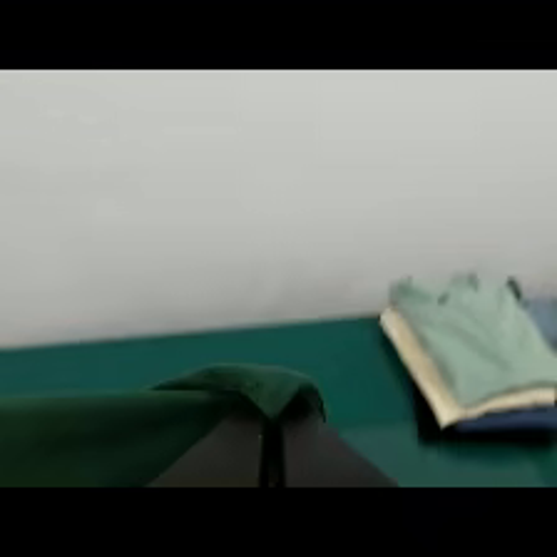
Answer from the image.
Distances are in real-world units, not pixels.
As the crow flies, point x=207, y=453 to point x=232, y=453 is 0.6 cm.
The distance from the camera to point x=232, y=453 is 11.8 cm.
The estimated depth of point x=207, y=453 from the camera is 11.9 cm.
